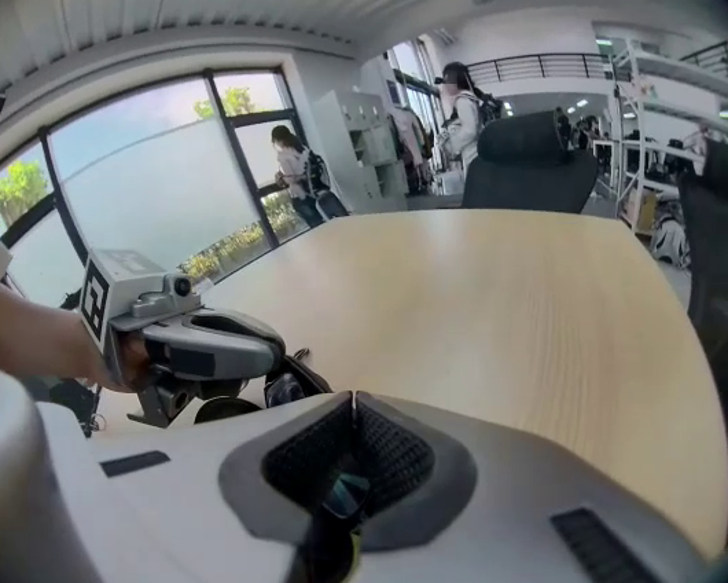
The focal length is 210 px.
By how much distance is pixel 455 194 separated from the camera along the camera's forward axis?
276.2 cm

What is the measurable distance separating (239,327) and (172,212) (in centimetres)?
224.7

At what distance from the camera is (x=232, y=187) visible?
5.952 feet

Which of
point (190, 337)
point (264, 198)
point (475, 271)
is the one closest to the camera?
point (190, 337)

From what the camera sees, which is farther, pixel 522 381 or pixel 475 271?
pixel 475 271

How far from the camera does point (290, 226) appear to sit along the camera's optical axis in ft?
7.981

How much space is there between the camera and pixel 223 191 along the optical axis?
1757mm

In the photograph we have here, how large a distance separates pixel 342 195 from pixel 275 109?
4.515ft

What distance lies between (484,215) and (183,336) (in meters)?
0.605

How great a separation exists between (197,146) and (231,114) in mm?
533

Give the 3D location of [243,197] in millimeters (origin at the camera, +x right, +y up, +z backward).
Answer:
(-1284, 1017, -1928)

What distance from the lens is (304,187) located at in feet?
6.130

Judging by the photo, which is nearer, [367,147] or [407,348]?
[407,348]

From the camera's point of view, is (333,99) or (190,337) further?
(333,99)

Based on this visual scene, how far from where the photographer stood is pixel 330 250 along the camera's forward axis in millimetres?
557

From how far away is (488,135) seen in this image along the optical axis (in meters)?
0.590

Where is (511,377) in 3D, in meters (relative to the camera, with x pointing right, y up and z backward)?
(0.132, -0.076, -0.157)

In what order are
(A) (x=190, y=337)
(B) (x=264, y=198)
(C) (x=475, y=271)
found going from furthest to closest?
(B) (x=264, y=198) > (C) (x=475, y=271) > (A) (x=190, y=337)

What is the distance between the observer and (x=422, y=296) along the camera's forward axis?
11.34 inches

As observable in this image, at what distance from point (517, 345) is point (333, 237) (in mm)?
591

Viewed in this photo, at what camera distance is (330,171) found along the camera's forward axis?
234.4cm

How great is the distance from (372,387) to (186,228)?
2308 mm

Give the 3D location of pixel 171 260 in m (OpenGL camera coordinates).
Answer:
(-1.825, 0.297, -1.522)
